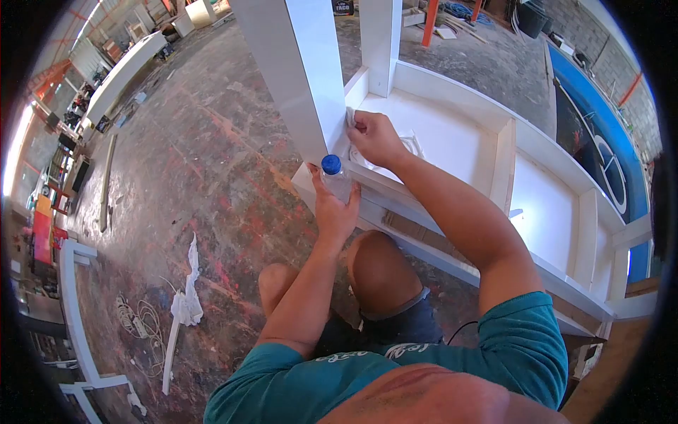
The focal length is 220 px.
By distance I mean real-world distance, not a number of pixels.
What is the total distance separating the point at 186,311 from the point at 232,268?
0.407 metres

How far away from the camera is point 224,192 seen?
3.623 ft

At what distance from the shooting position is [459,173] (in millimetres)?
481

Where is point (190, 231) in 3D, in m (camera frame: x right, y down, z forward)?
(-0.845, 0.146, 1.045)

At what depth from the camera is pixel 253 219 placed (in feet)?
3.365

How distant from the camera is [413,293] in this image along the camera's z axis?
44.1cm

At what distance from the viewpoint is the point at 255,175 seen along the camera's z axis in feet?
3.624

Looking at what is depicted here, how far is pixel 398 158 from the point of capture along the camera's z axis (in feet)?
1.146

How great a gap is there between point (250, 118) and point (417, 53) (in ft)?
4.583

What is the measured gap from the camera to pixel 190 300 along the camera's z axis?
0.908 m

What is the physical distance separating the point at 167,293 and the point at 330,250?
3.921ft

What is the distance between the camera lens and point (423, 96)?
1.893ft

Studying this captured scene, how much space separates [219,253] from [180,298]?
0.387 meters

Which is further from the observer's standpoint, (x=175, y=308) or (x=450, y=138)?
(x=175, y=308)

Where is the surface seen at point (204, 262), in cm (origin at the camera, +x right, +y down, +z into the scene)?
(-71.3, 30.4, 98.8)

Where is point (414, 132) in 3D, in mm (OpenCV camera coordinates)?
(205, -198, 532)

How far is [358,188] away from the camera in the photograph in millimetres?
420

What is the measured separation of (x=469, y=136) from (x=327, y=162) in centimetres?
45.1

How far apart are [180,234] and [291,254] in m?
0.733
